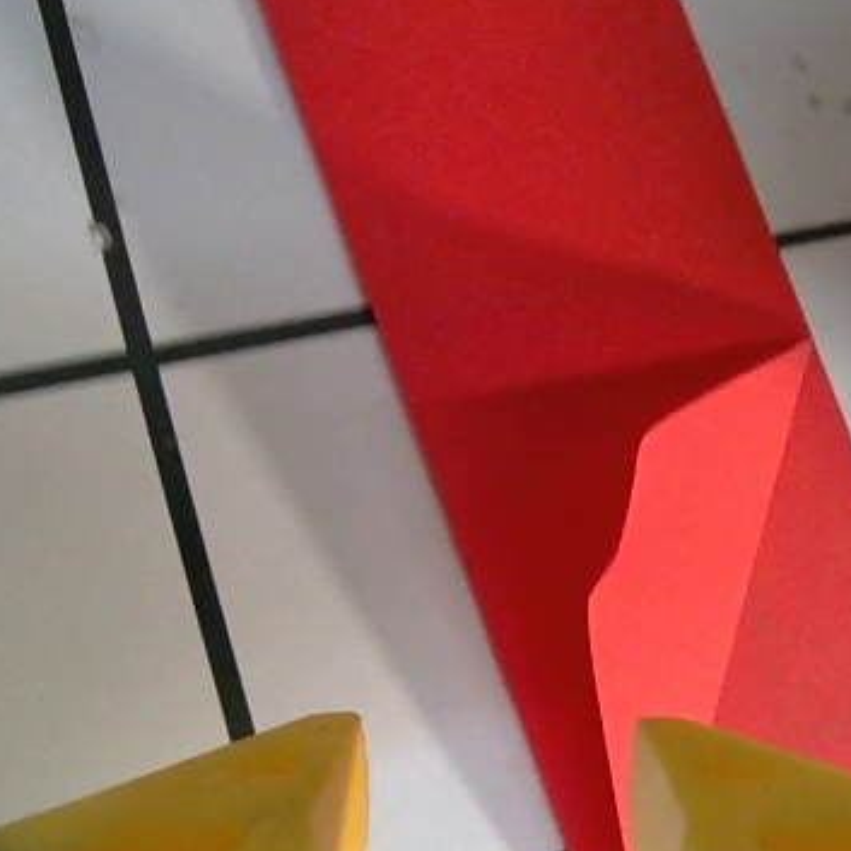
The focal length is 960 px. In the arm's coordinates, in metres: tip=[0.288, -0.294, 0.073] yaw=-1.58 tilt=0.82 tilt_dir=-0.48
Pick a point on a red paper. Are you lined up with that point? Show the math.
Red paper: pixel (671, 538)
Going straight down, the gripper lands at: (316, 726)
Gap right in the image ~ 0.069 m
Gap up in the image ~ 0.033 m
Image right, in the arm's axes = (cos(yaw), sin(yaw)) = (cos(-1.58), sin(-1.58)) = (-0.009, -1.000)
Image up, in the arm's axes = (-sin(yaw), cos(yaw)) = (1.000, -0.009)
Move = gap right * image right + gap up * image up = 0.069 * (-0.009, -1.000) + 0.033 * (1.000, -0.009) = (0.032, -0.069) m
Goal = tip + move = (0.288, -0.294) + (0.032, -0.069) = (0.320, -0.363) m
Length of the move = sqrt(0.032**2 + (-0.069)**2) = 0.076 m
Lined up (within 0.02 m)? 0.076 >= 0.02, so no
